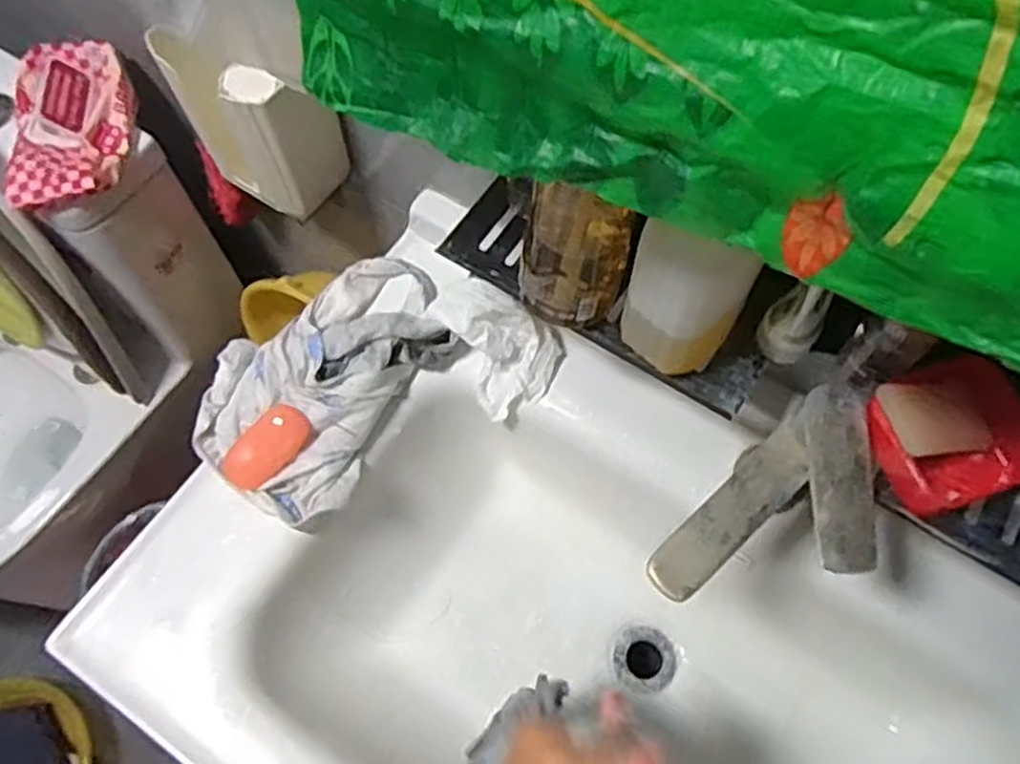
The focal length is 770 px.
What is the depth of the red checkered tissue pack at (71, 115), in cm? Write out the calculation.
Edge pixels: (68, 41), (68, 203)
Actual size: about 17.8 cm
Size in pixels = 203 - 41 = 162 px
Depth = focal length * actual size / size in pixels = 770 * 17.8 / 162 = 84.6 cm
